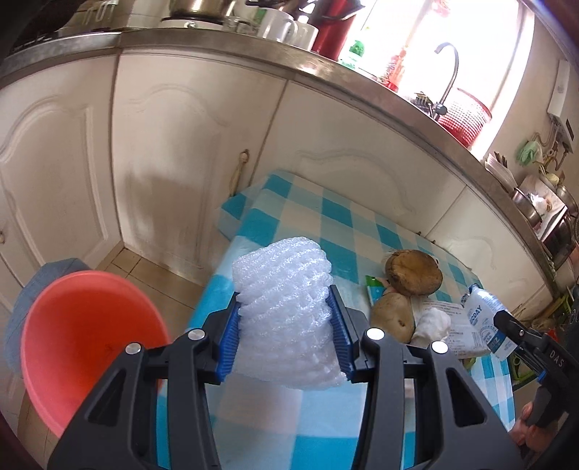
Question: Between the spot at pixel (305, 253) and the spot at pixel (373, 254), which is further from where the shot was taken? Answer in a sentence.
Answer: As for the spot at pixel (373, 254) and the spot at pixel (305, 253), the farther away is the spot at pixel (373, 254).

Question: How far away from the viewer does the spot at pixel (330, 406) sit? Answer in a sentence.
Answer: The distance between the lens and the spot at pixel (330, 406) is 0.133m.

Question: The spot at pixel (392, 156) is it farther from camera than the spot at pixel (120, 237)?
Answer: No.

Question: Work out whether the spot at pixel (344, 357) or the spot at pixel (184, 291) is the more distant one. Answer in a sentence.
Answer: Comparing the spot at pixel (344, 357) with the spot at pixel (184, 291), the object at greater depth is the spot at pixel (184, 291).

